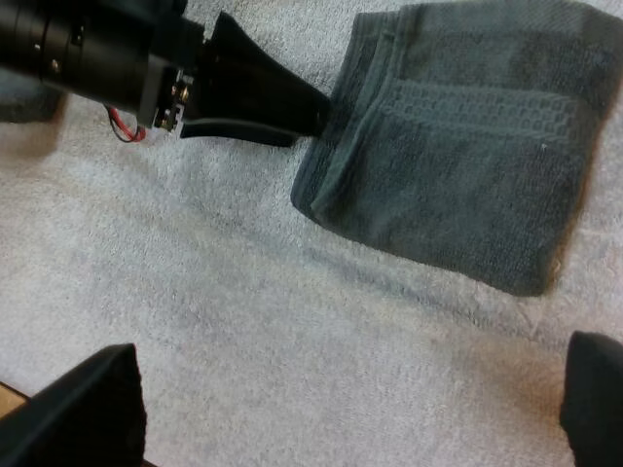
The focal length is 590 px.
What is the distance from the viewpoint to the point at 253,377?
37.0 centimetres

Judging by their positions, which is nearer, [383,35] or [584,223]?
[584,223]

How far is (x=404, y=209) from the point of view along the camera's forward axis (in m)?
0.345

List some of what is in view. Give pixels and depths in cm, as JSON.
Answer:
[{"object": "folded towel", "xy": [458, 186], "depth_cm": 33.3}]

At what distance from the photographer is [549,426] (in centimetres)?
29.6

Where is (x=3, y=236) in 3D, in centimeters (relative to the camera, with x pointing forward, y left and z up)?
(49.0, 25.8, 0.5)

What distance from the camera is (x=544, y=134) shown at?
0.321 m

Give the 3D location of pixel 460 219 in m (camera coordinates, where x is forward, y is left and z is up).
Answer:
(0.328, -0.078, 0.013)

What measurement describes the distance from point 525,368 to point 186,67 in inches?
8.77

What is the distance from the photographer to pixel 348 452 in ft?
1.104

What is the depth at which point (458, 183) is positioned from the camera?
334mm

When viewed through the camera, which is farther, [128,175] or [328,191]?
[128,175]

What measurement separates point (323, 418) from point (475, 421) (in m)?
0.087

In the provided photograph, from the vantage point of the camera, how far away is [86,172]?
46.1 cm

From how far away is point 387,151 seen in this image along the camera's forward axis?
14.00 inches

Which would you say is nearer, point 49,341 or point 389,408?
point 389,408

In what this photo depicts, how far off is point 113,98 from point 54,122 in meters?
0.218

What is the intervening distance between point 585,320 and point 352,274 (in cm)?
12.8
